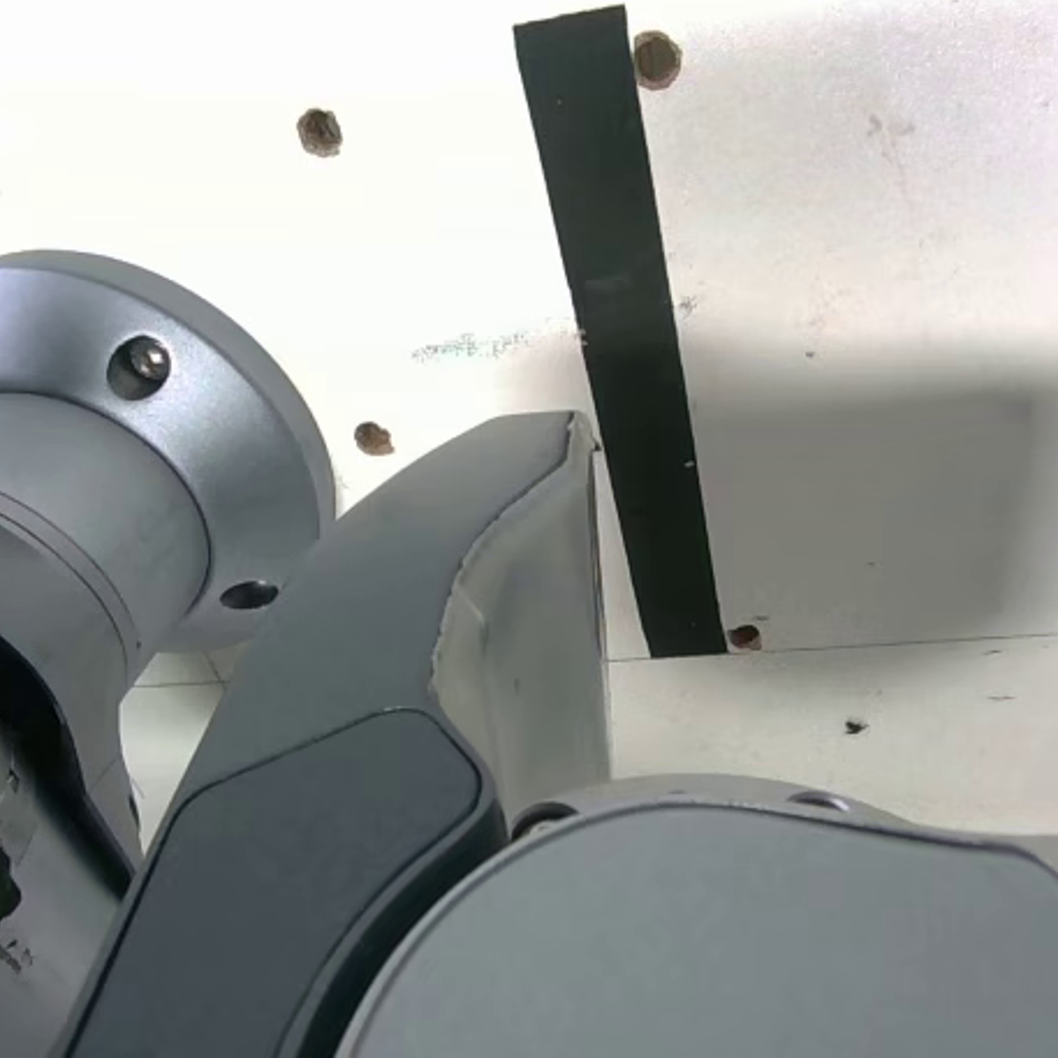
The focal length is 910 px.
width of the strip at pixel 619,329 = 1.9 centimetres
